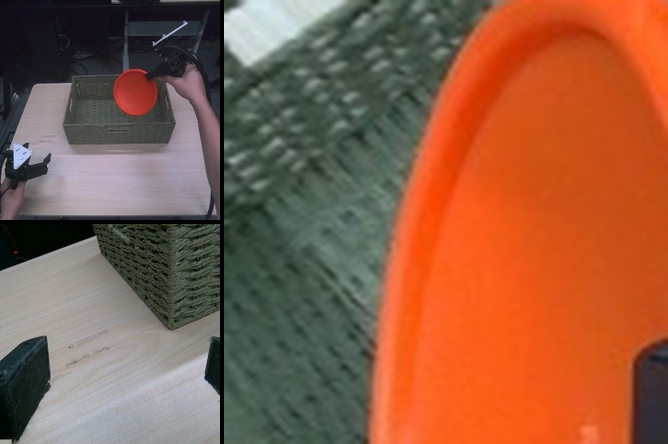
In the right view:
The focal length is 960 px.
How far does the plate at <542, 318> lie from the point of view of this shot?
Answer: 20.2 centimetres.
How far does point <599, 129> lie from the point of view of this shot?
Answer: 17.8 centimetres.
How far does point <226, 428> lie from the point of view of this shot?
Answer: 31.2 centimetres.
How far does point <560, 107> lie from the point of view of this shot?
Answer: 18.9 centimetres.
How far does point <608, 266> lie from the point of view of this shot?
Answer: 18.0 centimetres.
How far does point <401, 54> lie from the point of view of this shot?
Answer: 43.5 centimetres.
